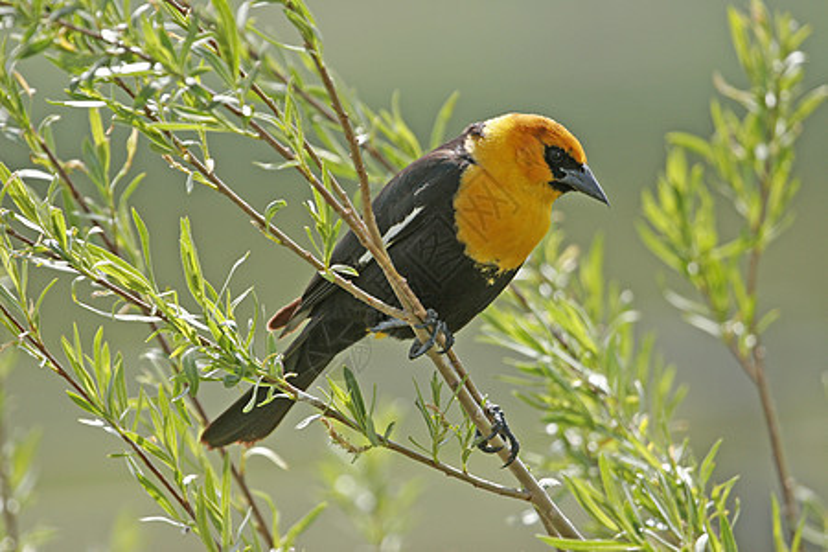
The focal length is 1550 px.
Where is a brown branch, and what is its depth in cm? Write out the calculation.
Location: (440, 363)
Endpoints: (286, 6), (562, 536)
Apparent size = √((562 - 286)² + (536 - 6)²) = 598 px
Actual size ≈ 22.9 cm
Depth = focal length × actual size / apparent size = 1550 × 22.9 / 598 = 59.4 cm
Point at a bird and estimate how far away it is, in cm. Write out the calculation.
Location: (433, 249)
Endpoints: (205, 444), (569, 131)
Apparent size = √((569 - 205)² + (444 - 131)²) = 480 px
Actual size ≈ 24.8 cm
Depth = focal length × actual size / apparent size = 1550 × 24.8 / 480 = 80.1 cm
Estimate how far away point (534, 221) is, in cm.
79.0
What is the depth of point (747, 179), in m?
0.756
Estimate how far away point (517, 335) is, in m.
0.688
